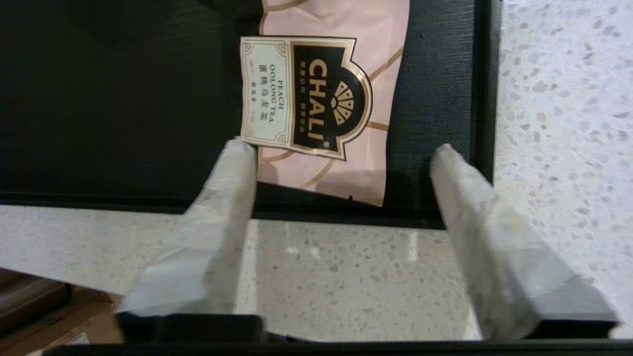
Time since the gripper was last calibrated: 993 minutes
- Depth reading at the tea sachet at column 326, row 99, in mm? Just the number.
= 142
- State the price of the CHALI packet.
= Can't tell from the photo.
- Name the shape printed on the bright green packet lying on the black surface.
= The packet on the black surface is pink, not bright green, and it has a fan-like emblem on its label.
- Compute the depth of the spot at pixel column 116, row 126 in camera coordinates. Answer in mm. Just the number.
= 199
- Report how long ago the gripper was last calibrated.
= The gripper was last calibrated 993 minutes ago.
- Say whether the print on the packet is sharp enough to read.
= Yes, the larger print is readable.
